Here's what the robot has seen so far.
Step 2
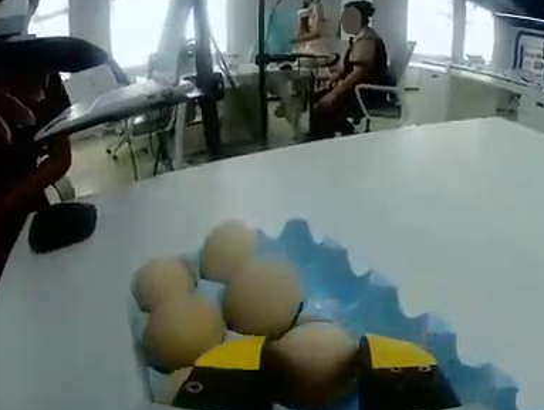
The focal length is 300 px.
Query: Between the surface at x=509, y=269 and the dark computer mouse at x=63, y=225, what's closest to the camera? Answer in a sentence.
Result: In the depth comparison of the surface at x=509, y=269 and the dark computer mouse at x=63, y=225, the closer one is the surface at x=509, y=269.
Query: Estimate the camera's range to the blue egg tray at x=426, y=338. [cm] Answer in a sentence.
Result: Measured from the camera, the blue egg tray at x=426, y=338 is 13.4 centimeters away.
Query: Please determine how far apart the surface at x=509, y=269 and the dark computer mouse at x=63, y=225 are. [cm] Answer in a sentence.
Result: In the real scene, the surface at x=509, y=269 and the dark computer mouse at x=63, y=225 are separated by 45.4 centimeters, point to point.
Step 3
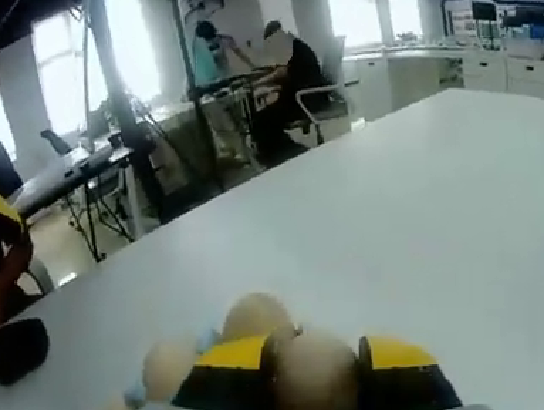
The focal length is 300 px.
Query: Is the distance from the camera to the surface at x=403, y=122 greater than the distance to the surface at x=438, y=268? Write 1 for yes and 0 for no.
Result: 1
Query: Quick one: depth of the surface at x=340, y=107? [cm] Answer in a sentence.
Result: Seen from the camera, the surface at x=340, y=107 lies at a depth of 182.2 centimeters.
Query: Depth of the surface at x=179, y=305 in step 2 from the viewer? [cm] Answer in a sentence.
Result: Looking through the camera, the surface at x=179, y=305 in step 2 is about 13.8 centimeters away.
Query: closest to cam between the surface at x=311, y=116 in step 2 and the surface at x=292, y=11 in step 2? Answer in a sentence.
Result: When the surface at x=311, y=116 in step 2 and the surface at x=292, y=11 in step 2 are compared by distance to the camera, the closer is the surface at x=292, y=11 in step 2.
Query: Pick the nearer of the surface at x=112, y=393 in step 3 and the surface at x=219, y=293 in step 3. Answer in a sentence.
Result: Of the surface at x=219, y=293 in step 3 and the surface at x=112, y=393 in step 3, the one nearer the lens is the surface at x=112, y=393 in step 3.
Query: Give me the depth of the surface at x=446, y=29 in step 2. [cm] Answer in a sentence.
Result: Along the camera's viewing axis, the surface at x=446, y=29 in step 2 is 410.1 centimeters out.
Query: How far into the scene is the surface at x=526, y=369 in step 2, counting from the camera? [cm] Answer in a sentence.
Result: The distance from the camera to the surface at x=526, y=369 in step 2 is 11.6 centimeters.
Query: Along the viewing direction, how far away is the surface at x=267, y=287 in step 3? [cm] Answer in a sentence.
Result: The surface at x=267, y=287 in step 3 has a depth from the camera of 23.1 centimeters.
